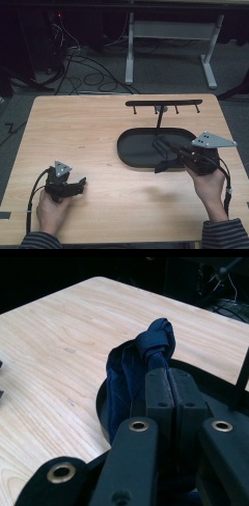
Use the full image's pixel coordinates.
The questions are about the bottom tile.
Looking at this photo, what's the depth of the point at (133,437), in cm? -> About 6.8 centimeters
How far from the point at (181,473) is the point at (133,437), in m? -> About 0.031 meters
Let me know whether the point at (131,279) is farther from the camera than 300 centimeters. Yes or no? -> No
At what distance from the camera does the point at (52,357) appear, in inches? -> About 16.3 inches
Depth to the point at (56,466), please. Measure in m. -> About 0.062 meters
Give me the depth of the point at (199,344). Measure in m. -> About 0.409 meters
